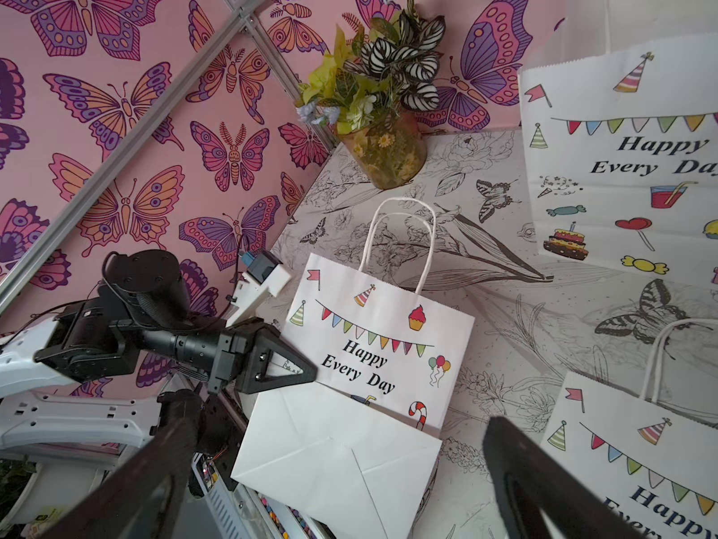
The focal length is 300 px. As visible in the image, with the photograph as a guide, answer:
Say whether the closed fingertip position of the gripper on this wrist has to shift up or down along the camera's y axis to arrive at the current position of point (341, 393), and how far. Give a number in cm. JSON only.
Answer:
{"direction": "down", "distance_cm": 7.8}

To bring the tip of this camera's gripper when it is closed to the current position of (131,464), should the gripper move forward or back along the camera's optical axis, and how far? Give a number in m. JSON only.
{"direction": "back", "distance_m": 0.025}

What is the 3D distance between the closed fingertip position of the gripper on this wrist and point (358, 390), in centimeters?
25.1

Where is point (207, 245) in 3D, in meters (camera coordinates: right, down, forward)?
(-0.410, -0.062, 0.784)

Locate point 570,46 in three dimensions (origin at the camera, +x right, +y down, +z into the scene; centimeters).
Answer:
(17.1, -16.9, 25.8)

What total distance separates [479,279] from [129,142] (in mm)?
739

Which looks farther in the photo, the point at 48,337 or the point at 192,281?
the point at 192,281

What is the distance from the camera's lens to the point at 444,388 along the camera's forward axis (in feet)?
1.104

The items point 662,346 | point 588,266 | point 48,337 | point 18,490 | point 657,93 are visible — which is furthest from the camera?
point 18,490

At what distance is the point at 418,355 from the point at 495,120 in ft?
1.719

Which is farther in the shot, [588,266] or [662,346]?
[588,266]

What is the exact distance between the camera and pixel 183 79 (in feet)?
2.138

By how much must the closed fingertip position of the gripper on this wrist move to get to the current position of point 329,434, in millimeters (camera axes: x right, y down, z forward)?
(-27, 121, 241)

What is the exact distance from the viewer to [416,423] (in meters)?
0.332

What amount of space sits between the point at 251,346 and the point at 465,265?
0.360 metres

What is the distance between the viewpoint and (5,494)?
0.580 metres

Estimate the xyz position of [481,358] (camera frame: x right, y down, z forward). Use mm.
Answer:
(165, 113, 431)

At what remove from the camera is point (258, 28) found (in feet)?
2.417

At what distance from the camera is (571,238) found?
40.8 centimetres

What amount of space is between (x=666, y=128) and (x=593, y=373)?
0.796 ft

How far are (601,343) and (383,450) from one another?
0.920 ft

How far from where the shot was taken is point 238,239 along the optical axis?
0.842 m

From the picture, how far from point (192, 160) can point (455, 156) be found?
2.029ft

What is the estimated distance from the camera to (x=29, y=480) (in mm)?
593

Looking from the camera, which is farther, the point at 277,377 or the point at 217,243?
the point at 217,243

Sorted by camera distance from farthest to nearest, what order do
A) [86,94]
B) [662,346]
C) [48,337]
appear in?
[86,94]
[662,346]
[48,337]

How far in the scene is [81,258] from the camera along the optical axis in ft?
1.970
